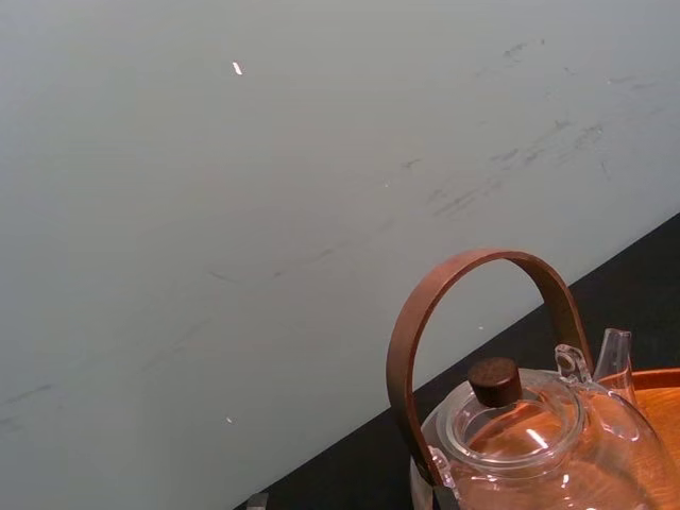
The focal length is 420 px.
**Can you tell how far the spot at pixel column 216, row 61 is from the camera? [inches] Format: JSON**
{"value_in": 14.2}

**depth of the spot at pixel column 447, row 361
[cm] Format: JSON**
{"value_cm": 47.1}

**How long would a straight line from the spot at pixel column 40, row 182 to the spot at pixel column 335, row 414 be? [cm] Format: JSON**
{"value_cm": 34.7}

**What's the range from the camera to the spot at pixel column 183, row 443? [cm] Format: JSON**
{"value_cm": 40.8}

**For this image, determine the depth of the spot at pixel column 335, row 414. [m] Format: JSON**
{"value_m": 0.446}

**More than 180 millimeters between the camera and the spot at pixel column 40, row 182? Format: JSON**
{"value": true}

